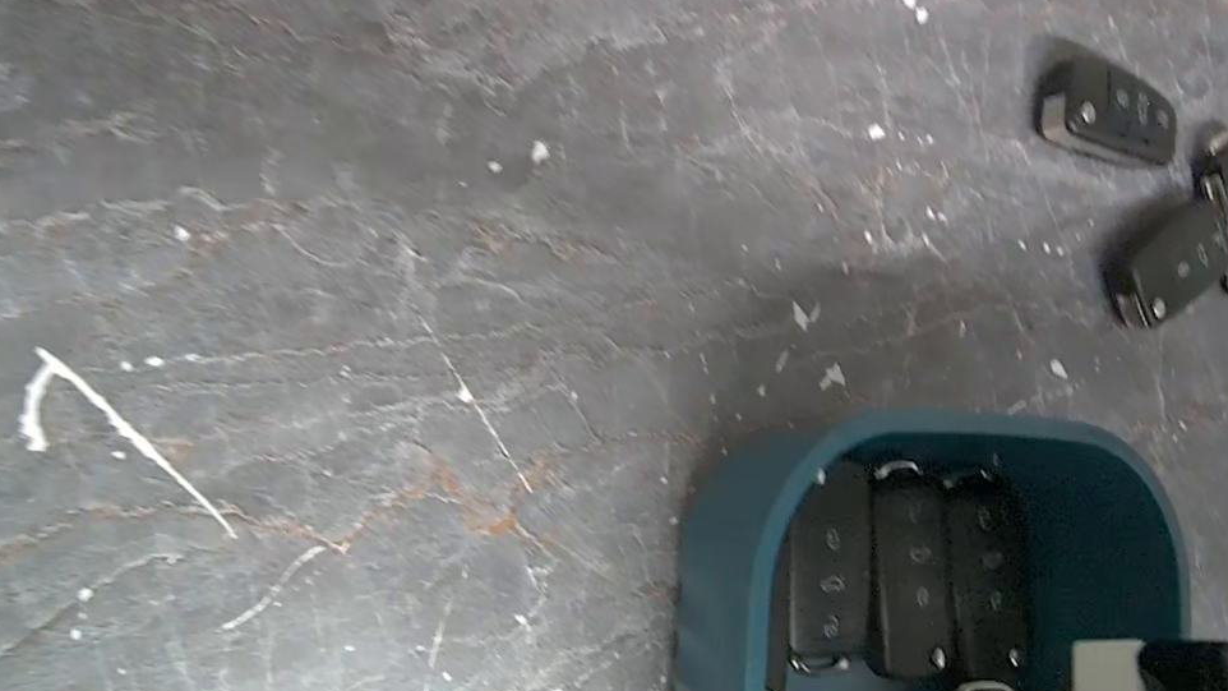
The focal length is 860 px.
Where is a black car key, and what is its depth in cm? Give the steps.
Location: (1102, 109)
Edge pixels: (1038, 89), (1176, 132)
Apparent size = √((1176 − 1038)² + (132 − 89)²) = 145 px
Real size ≈ 6.3 cm
Depth = focal length × real size / apparent size = 860 × 6.3 / 145 = 37.4 cm
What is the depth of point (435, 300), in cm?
26.7
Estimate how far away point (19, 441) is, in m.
0.228
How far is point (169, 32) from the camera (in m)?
0.247
